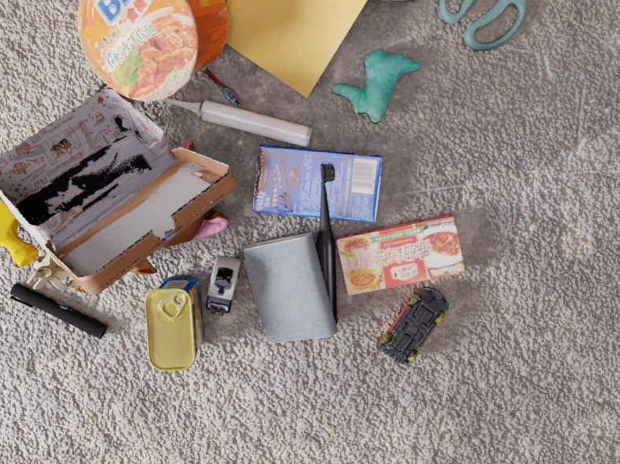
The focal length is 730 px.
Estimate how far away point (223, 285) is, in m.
0.90
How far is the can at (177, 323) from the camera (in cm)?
90.7
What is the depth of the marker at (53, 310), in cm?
94.1
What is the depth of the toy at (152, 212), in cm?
88.2
